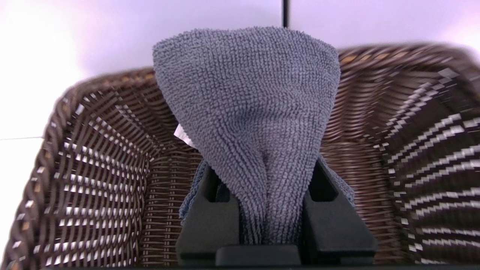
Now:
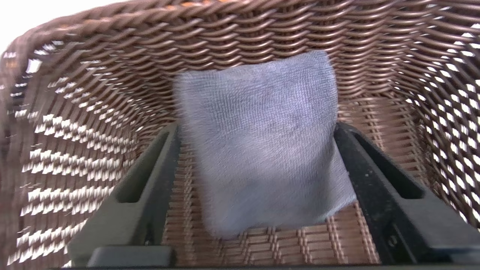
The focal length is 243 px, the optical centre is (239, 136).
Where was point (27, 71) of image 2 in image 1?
[76, 113]
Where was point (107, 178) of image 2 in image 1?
[123, 200]
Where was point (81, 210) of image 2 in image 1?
[100, 227]
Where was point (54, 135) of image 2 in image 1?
[89, 162]
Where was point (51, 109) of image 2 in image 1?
[89, 141]
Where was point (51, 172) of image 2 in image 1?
[82, 193]
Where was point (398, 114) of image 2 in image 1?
[367, 157]
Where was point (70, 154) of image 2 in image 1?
[97, 179]
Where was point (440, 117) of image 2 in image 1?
[398, 162]
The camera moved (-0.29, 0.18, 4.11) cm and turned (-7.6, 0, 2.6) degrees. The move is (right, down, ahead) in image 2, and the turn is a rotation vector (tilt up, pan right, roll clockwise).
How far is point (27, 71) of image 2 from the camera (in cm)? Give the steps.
Match in image 1: (76, 113)
Lens distortion: small
Corrected for the turn = (76, 113) rotated by (7.6, 0, -2.6) degrees = (71, 88)
Shift in x = 71 - 27 = 44 px
Pixels from centre = 71 - 239 = -168 px
Depth = (focal length * move right - pixels from centre * move ahead) / shift = (243 * (-0.29) - (-168) * 4.11) / 44 = (-70.47 - (-690.48)) / 44 = 620.01 / 44 = 14.1 cm
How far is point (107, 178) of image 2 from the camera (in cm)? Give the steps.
Match in image 1: (123, 200)
Lens distortion: small
Corrected for the turn = (123, 200) rotated by (7.6, 0, -2.6) degrees = (128, 172)
Shift in x = 128 - 107 = 21 px
Pixels from centre = 128 - 239 = -111 px
Depth = (focal length * move right - pixels from centre * move ahead) / shift = (243 * (-0.29) - (-111) * 4.11) / 21 = (-70.47 - (-456.21)) / 21 = 385.74 / 21 = 18.4 cm
